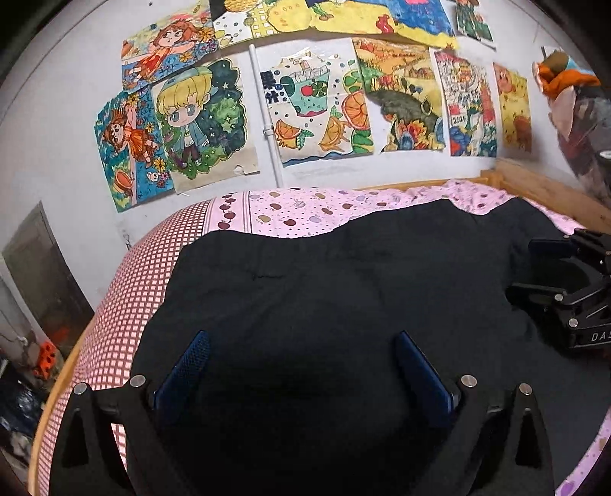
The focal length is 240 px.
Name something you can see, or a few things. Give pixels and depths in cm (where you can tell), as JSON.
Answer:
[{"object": "wall drawings", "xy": [309, 111], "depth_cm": 51.6}, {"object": "large cloth garment", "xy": [344, 290]}]

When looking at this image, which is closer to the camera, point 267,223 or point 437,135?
point 267,223

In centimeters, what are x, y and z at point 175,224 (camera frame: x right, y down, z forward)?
(-21.1, -7.0, 34.9)

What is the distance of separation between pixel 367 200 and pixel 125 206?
0.707 meters

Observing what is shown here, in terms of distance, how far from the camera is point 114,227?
612 millimetres

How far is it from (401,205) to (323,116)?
1.047 feet

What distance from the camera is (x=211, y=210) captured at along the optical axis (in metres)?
0.369

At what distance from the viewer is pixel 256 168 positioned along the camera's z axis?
22.98 inches

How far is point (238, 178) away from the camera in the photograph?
592mm

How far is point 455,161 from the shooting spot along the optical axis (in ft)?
1.960

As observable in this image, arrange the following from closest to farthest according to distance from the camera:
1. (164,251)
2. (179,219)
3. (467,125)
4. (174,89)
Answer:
(164,251)
(179,219)
(174,89)
(467,125)

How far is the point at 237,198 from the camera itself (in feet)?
1.312

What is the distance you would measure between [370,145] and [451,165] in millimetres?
301

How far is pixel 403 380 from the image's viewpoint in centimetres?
9.5

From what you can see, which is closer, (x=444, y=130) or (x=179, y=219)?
(x=179, y=219)

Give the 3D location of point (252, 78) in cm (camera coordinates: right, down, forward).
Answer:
(-12.5, -48.2, 45.1)

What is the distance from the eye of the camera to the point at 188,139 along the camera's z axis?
1.689 feet

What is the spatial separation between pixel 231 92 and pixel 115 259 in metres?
0.694
